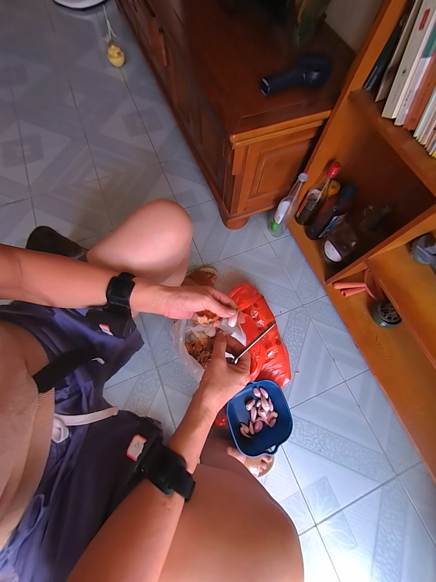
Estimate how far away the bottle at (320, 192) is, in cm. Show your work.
Edge pixels: (340, 164), (295, 221)
Physical span ≈ 26.2 cm
Apparent span = √((340 - 295)² + (221 - 164)²) = 73 px
Focal length ≈ 210 px
Depth = focal length · physical span / apparent span = 210 · 26.2 / 73 = 75.4 cm
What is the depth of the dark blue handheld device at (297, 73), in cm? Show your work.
Edge pixels: (261, 78), (332, 67)
Physical span ≈ 17.9 cm
Apparent span = √((332 - 261)² + (78 - 67)²) = 72 px
Depth = focal length · physical span / apparent span = 210 · 17.9 / 72 = 52.2 cm
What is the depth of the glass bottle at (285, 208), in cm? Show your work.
Edge pixels: (304, 172), (272, 235)
Physical span ≈ 26.3 cm
Apparent span = √((304 - 272)² + (235 - 172)²) = 71 px
Depth = focal length · physical span / apparent span = 210 · 26.3 / 71 = 77.8 cm
